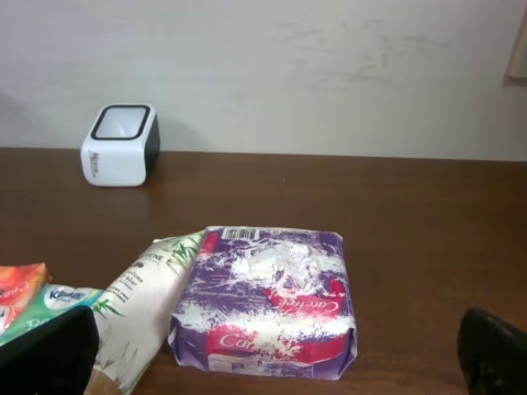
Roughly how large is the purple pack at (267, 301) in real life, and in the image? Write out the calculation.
Real size ≈ 12.0 cm
Opposite edges: (181, 297), (351, 306)
Apparent size = √((351 − 181)² + (306 − 297)²) = 170 px
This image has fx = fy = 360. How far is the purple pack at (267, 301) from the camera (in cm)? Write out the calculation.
Distance from the camera = focal length × real size ÷ apparent size = 360 × 12.0 ÷ 170 = 25.4 cm
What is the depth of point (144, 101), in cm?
59.9
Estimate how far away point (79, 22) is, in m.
0.54
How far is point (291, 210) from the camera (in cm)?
47.3
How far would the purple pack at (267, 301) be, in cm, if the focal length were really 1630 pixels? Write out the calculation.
Distance from the camera = focal length × real size ÷ apparent size = 1630 × 12.0 ÷ 170 = 115.1 cm
